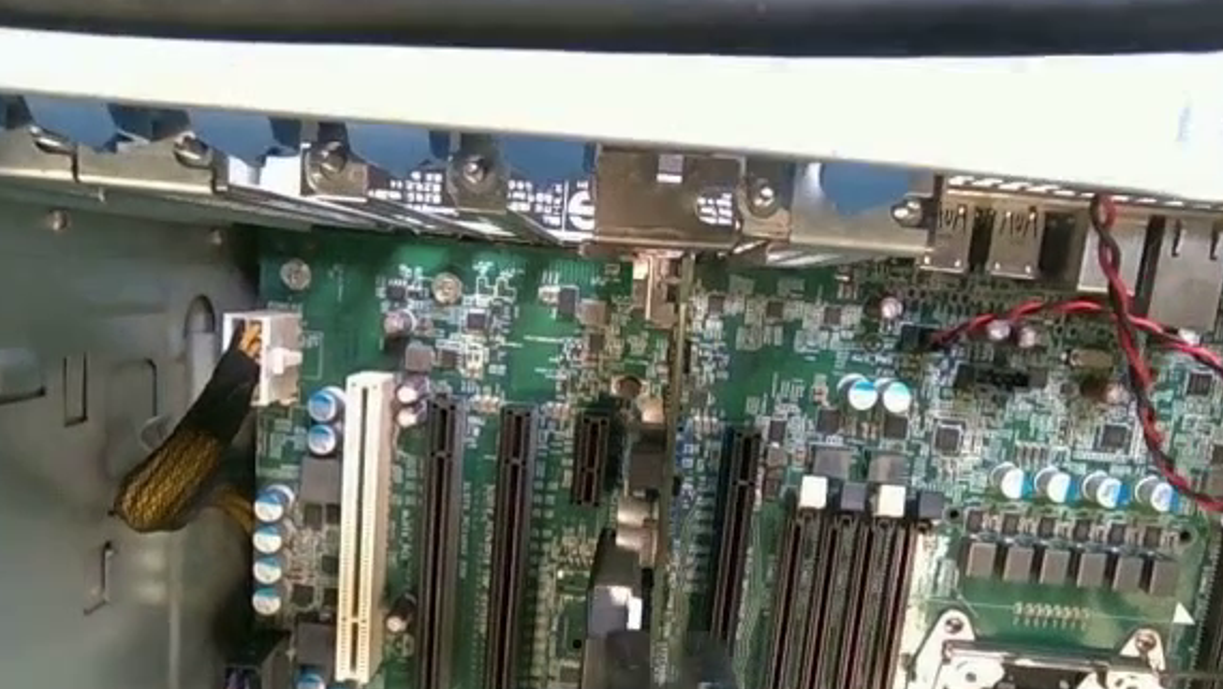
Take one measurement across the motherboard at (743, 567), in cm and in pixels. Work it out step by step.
True size ≈ 27.3 cm
Opposite edges: (253, 542), (1211, 591)
Size in the image = √((1211 − 253)² + (591 − 542)²) = 959 px
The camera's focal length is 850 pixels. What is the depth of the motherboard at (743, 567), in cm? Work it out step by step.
Distance = focal length × true size / size in the image = 850 × 27.3 / 959 = 24.2 cm
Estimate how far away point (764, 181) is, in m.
0.118
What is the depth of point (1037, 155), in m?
0.077
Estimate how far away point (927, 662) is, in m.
0.242
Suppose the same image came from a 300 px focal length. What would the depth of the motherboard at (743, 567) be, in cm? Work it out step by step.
Distance = focal length × true size / size in the image = 300 × 27.3 / 959 = 8.5 cm
